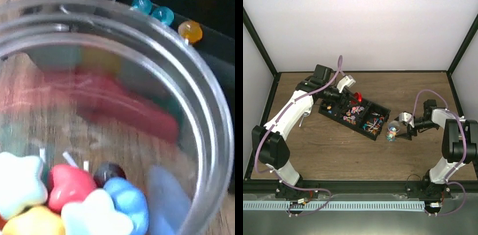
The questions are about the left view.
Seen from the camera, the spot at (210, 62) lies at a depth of 12.9 centimetres.
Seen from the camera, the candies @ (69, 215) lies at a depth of 11.7 centimetres.
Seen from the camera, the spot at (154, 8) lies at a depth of 24.5 centimetres.
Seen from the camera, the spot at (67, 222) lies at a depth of 11.6 centimetres.
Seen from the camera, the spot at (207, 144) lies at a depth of 7.6 centimetres.
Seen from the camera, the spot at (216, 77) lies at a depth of 12.7 centimetres.
